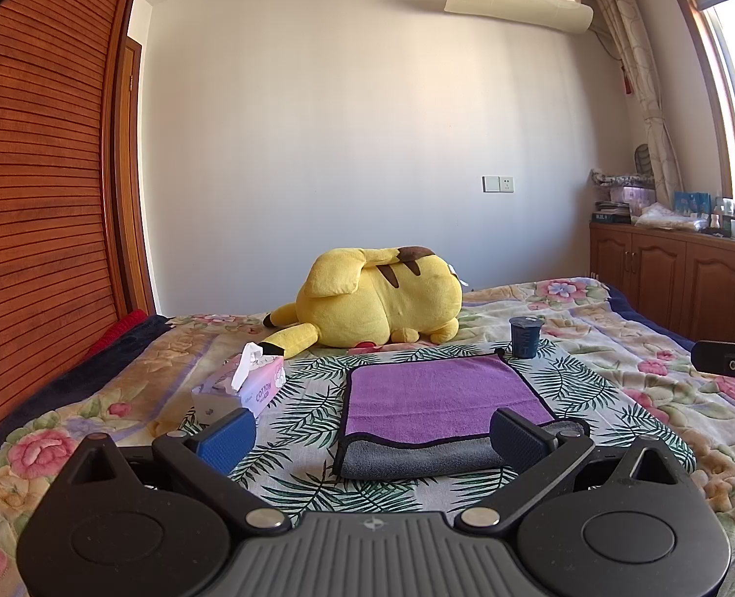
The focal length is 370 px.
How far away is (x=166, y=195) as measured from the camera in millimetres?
1695

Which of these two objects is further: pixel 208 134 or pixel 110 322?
pixel 208 134

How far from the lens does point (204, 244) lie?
5.797 feet

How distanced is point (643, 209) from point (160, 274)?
8.311 ft

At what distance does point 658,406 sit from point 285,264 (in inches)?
65.91

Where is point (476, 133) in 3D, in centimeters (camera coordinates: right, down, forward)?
(55.0, -85.2, 167.4)

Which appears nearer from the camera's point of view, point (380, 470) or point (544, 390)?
point (380, 470)

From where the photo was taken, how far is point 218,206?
5.657 feet

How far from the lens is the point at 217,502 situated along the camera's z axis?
0.061 m

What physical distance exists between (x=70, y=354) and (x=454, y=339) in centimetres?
88.6

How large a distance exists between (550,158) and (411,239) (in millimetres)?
903

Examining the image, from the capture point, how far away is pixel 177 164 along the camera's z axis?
5.449ft

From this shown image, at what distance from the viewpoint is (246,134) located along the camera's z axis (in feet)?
5.403

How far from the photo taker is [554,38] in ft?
4.971

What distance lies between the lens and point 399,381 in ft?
1.870

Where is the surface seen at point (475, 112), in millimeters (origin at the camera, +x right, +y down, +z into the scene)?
(545, -971, 1648)

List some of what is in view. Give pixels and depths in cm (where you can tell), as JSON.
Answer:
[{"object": "tissue box", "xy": [245, 388], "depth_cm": 46.4}, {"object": "yellow plush toy", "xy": [372, 301], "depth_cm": 79.2}, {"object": "wooden headboard", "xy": [44, 208]}, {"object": "dark blue cup", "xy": [524, 336], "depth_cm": 61.1}, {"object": "purple towel", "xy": [435, 394], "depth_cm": 51.5}]
